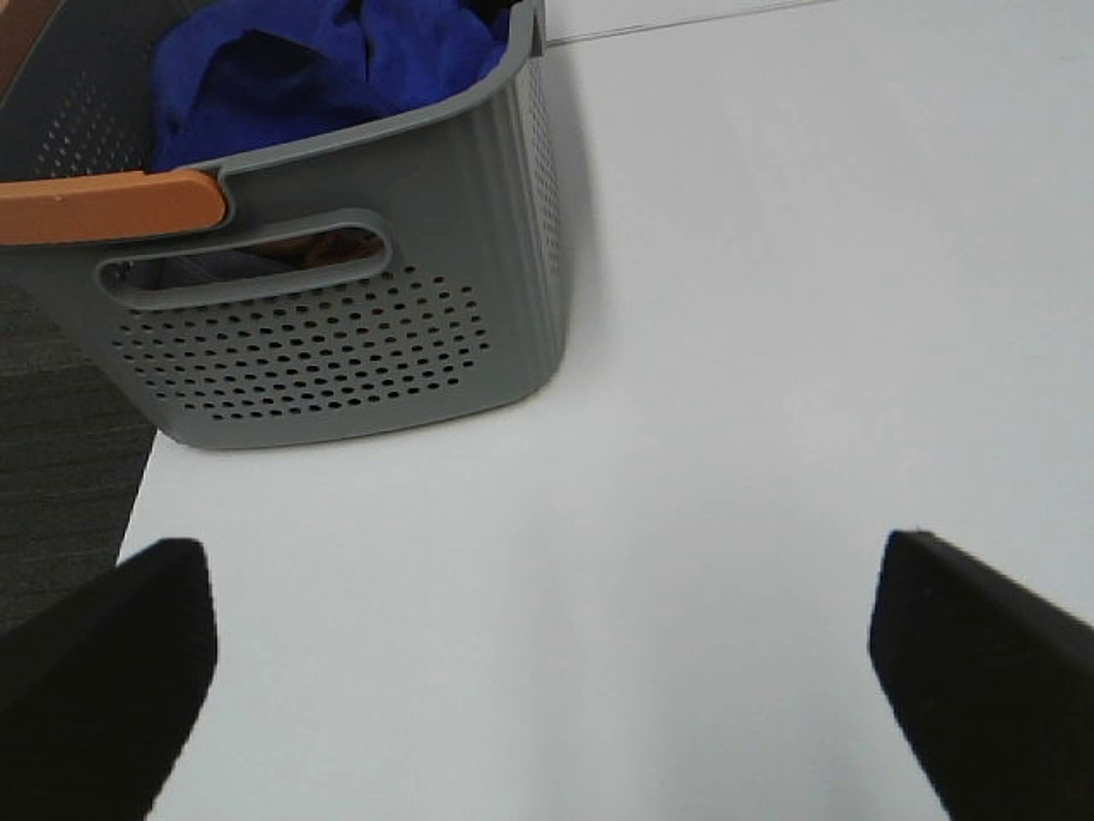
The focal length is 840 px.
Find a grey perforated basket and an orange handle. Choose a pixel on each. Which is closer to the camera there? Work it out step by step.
Grey perforated basket: at (344, 344), depth ≈ 39.4 cm
Orange handle: at (111, 206), depth ≈ 31.1 cm
Comparison: 31.1 < 39.4
Closer: orange handle
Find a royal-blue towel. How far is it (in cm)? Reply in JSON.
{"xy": [325, 69], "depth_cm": 48.4}
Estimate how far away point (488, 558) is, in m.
0.41
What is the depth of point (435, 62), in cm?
53.0
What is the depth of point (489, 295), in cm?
38.9
